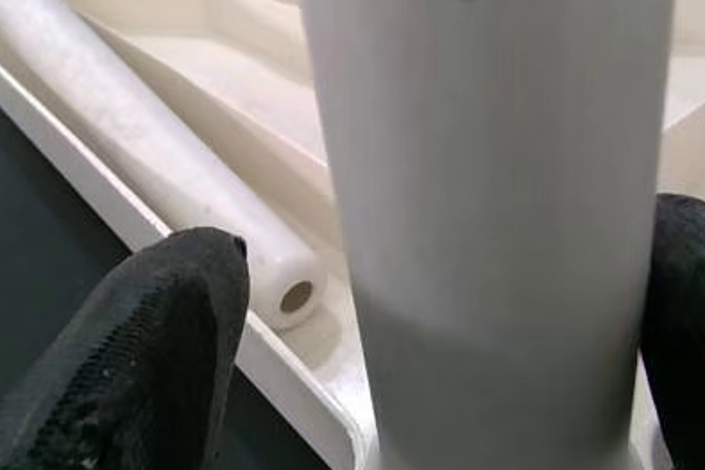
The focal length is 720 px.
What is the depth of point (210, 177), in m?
0.20
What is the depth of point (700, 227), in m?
0.08
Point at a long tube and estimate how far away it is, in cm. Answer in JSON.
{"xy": [188, 184], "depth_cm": 20.1}
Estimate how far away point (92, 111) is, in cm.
23.8
